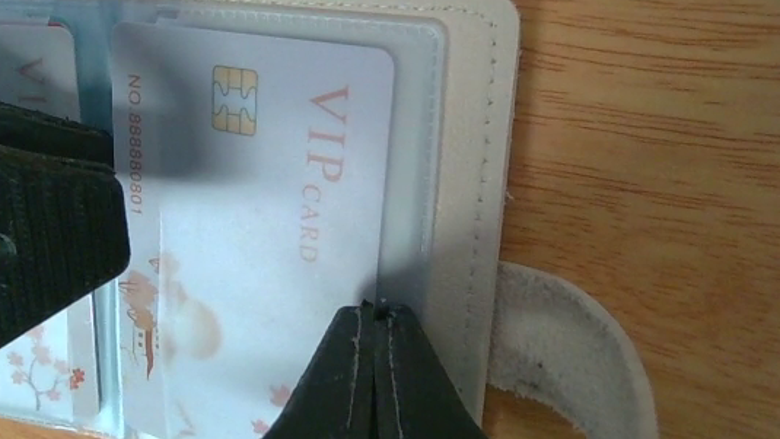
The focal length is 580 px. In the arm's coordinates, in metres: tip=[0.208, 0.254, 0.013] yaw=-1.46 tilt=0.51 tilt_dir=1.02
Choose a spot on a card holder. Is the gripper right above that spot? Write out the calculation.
Card holder: at (204, 336)
Spot straight below the gripper: (388, 322)
Offset right in the picture ≈ -0.034 m
Offset up in the picture ≈ -0.005 m
Picture right, in the arm's axes = (cos(yaw), sin(yaw)) = (cos(-1.46), sin(-1.46)) = (0.111, -0.994)
Picture up, in the arm's axes = (-sin(yaw), cos(yaw)) = (0.994, 0.111)
Move = offset right × picture right + offset up × picture up = -0.034 × (0.111, -0.994) + (-0.005) × (0.994, 0.111) = (-0.009, 0.033) m
Goal = tip + move = (0.208, 0.254) + (-0.009, 0.033) = (0.199, 0.287) m
Distance to move = √((-0.009)² + 0.033²) = 0.034 m
Lined up (within 0.02 m)? 0.034 ≥ 0.02, so no
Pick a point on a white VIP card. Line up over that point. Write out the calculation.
White VIP card: at (252, 137)
Spot straight below the gripper: (388, 322)
Offset right in the picture ≈ -0.020 m
Offset up in the picture ≈ 0.033 m
Picture right, in the arm's axes = (cos(yaw), sin(yaw)) = (cos(-1.46), sin(-1.46)) = (0.111, -0.994)
Picture up, in the arm's axes = (-sin(yaw), cos(yaw)) = (0.994, 0.111)
Move = offset right × picture right + offset up × picture up = -0.020 × (0.111, -0.994) + 0.033 × (0.994, 0.111) = (0.031, 0.024) m
Goal = tip + move = (0.208, 0.254) + (0.031, 0.024) = (0.239, 0.278) m
Distance to move = √(0.031² + 0.024²) = 0.039 m
Lined up already (within 0.02 m)? 0.039 ≥ 0.02, so no
